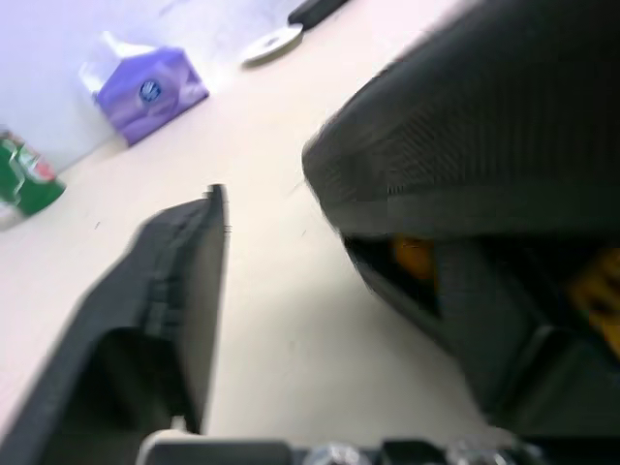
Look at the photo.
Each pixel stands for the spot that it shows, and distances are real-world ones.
distance the spot at pixel <410, 330> to the spot at pixel <104, 286>: 81 millimeters
the spot at pixel <518, 38> distance from viewpoint: 47 millimeters
deeper of the spot at pixel <546, 100> and the spot at pixel <401, 375>: the spot at pixel <401, 375>
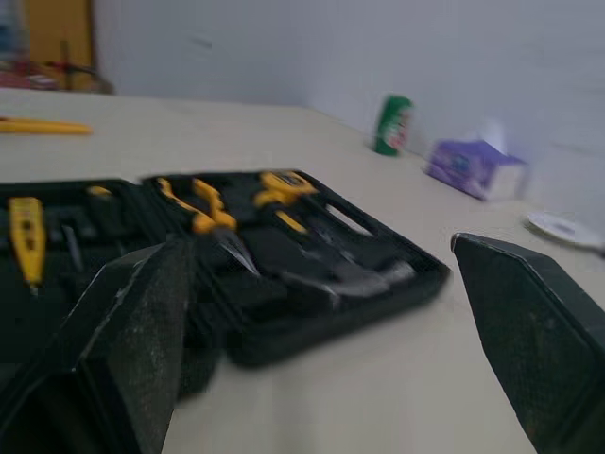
distance the spot at pixel <283, 255> to the spot at pixel <428, 170>: 439 millimeters
the spot at pixel <428, 170> distance from viewpoint: 635 millimeters
deeper of the spot at pixel <28, 269> and the spot at pixel <283, 255>: the spot at pixel <283, 255>
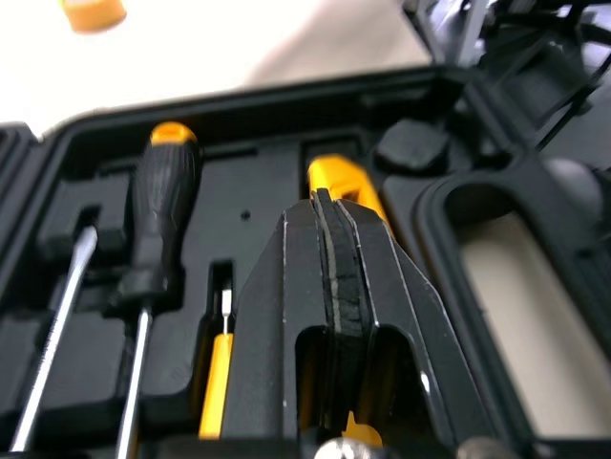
distance the spot at pixel <242, 308> to the spot at pixel <132, 316>: 70 millimeters
the spot at pixel <153, 257> distance from viewpoint: 122 millimeters
deeper of the spot at pixel <145, 53> and the spot at pixel <485, 113>: the spot at pixel <145, 53>
